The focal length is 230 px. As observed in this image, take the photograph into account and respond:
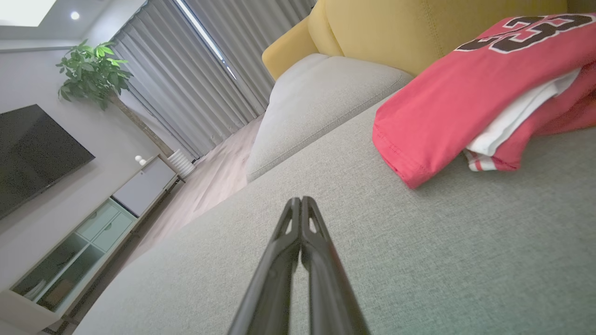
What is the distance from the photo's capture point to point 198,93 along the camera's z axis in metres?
3.524

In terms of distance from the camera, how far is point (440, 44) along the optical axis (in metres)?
0.484

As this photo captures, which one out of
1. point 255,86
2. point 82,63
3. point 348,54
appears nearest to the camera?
point 348,54

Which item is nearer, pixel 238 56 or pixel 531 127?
pixel 531 127

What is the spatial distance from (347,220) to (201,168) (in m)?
3.257

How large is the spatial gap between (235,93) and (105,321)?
362.0 centimetres

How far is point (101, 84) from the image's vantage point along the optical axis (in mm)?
2686

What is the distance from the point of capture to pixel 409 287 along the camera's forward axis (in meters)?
0.156

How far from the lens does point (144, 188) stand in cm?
245.4

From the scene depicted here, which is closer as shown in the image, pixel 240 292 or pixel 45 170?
pixel 240 292

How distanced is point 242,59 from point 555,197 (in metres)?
3.769

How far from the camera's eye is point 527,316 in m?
0.115

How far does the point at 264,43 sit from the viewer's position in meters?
3.190

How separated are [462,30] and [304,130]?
1.314 feet

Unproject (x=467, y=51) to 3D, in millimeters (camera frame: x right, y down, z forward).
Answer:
(180, -143, 236)

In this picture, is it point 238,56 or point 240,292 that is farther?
point 238,56

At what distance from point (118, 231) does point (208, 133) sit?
225.8cm

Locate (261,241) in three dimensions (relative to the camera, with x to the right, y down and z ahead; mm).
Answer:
(-44, 67, 276)

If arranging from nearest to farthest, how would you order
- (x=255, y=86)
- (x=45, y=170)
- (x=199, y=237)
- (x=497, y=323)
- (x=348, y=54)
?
(x=497, y=323), (x=199, y=237), (x=348, y=54), (x=45, y=170), (x=255, y=86)

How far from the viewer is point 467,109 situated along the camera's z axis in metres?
0.186

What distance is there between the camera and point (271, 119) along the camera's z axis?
0.892 meters

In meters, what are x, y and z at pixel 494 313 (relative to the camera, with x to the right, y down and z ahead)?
(0.110, 0.072, 0.123)

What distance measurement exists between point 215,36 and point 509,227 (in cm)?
386.7
